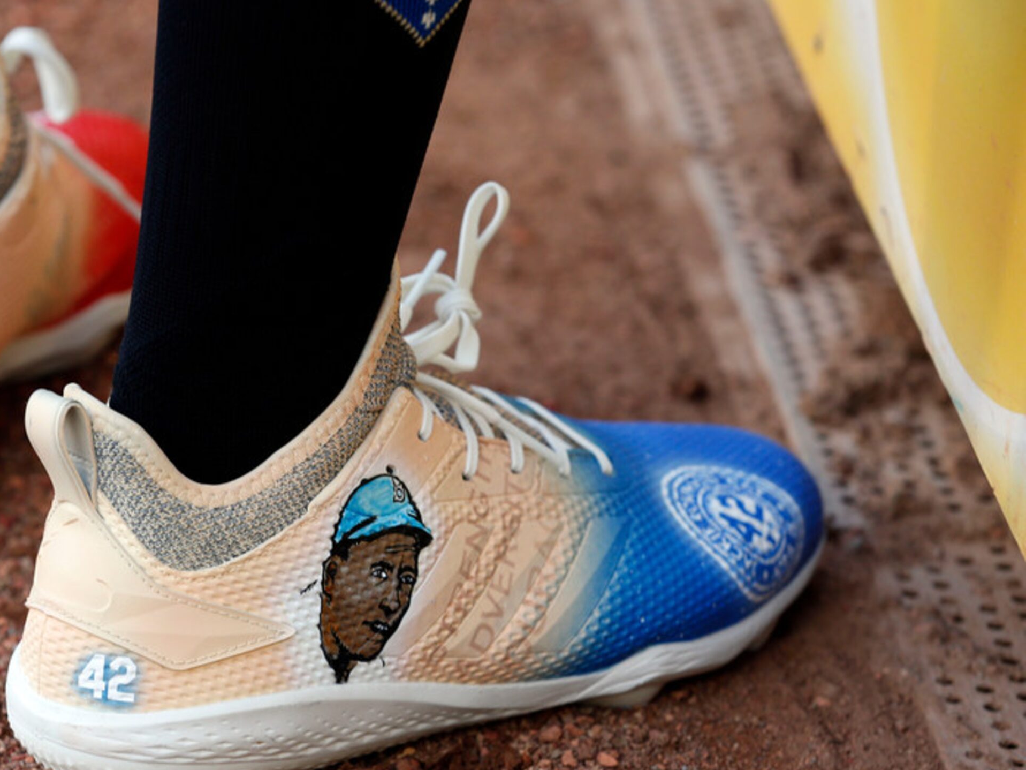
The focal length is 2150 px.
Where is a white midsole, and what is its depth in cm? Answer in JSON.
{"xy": [325, 714], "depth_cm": 78.1}
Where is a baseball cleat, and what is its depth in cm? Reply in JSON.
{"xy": [386, 571], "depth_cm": 77.5}
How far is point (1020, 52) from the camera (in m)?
0.756
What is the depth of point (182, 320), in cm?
73.6
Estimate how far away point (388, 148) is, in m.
0.719
